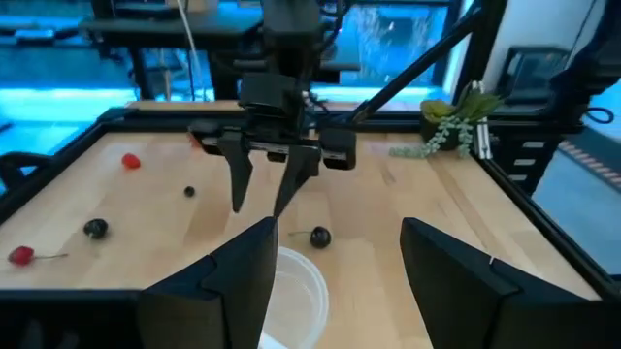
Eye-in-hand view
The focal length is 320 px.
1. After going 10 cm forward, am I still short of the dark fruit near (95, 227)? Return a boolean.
True
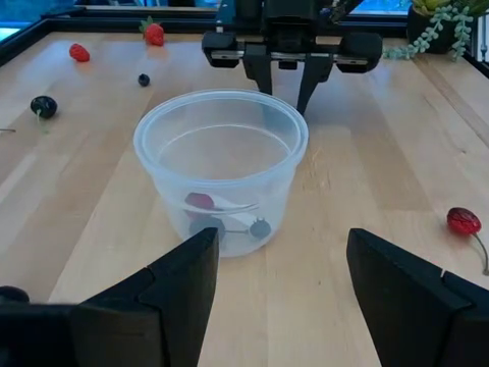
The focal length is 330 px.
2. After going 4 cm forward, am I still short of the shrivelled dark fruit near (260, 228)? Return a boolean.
True
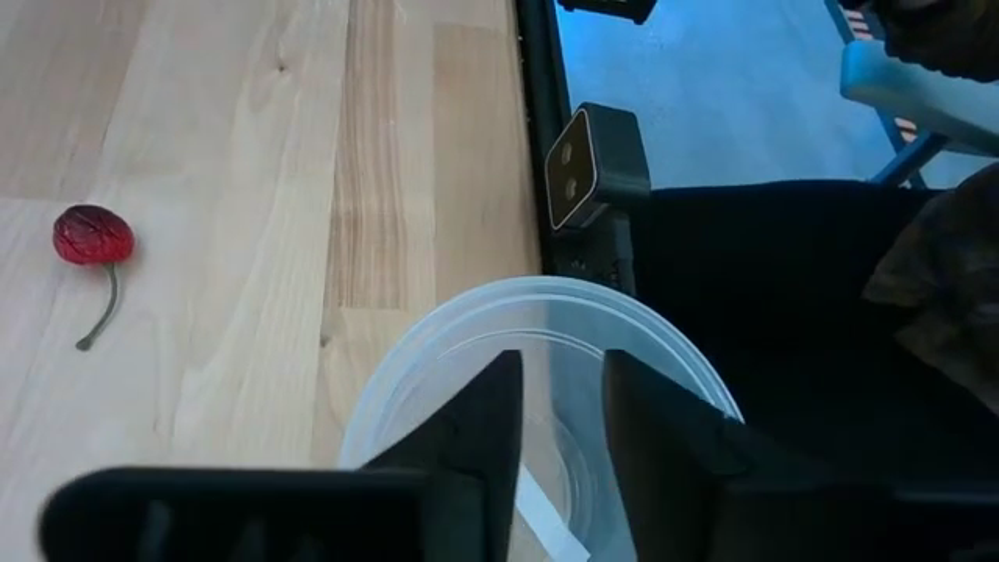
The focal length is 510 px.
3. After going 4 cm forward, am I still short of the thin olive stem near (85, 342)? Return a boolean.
True
